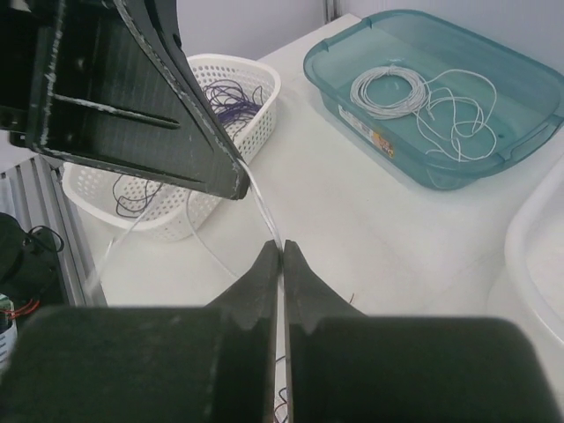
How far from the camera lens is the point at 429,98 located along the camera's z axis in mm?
582

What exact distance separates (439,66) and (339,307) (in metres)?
0.65

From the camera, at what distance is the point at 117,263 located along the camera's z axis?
50.8 cm

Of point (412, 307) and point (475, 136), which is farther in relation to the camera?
point (475, 136)

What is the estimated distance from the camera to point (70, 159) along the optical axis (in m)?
0.14

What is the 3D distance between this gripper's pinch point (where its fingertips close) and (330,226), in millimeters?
341

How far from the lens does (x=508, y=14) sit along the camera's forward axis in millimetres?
493

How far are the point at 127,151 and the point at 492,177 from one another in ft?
1.64

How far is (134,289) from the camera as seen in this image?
479 mm

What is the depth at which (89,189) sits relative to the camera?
527 mm

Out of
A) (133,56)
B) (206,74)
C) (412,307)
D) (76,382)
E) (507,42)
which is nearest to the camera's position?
(76,382)

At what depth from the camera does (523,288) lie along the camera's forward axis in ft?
0.85

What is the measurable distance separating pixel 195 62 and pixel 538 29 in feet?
1.76

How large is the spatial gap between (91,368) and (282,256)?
0.11 m

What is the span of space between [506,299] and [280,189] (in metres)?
0.32

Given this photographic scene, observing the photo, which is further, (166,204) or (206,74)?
(206,74)

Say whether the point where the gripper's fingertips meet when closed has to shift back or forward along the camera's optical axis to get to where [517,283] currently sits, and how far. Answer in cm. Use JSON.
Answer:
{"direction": "forward", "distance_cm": 11.3}

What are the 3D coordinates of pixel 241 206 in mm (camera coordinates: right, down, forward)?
(-63, -15, 529)

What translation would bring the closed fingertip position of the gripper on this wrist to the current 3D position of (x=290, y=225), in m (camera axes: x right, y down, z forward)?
(0.012, -0.005, 0.346)

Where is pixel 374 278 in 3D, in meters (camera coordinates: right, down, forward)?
(0.114, 0.079, 0.431)

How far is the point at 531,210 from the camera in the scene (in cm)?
29.3

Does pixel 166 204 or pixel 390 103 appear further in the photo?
pixel 390 103

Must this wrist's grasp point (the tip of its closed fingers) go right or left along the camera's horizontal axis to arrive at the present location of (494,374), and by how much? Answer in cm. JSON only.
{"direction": "right", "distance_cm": 2.0}

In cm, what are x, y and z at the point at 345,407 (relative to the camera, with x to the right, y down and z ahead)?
(0.5, 1.7, 3.0)

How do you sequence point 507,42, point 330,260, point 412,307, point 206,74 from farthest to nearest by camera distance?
point 206,74, point 507,42, point 330,260, point 412,307

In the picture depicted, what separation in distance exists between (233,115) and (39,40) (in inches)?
20.20

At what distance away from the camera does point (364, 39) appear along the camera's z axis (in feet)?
2.04
